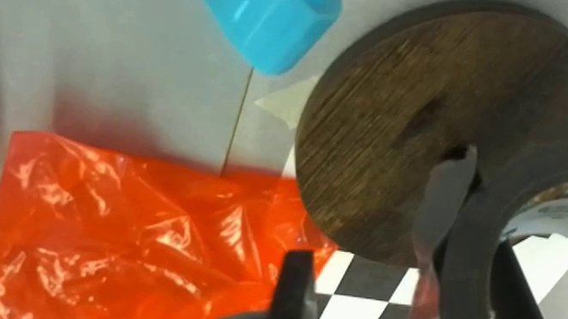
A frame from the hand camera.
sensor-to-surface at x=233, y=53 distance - 29.6 centimetres
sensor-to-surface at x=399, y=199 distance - 34.8 centimetres
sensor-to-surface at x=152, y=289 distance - 36.4 centimetres
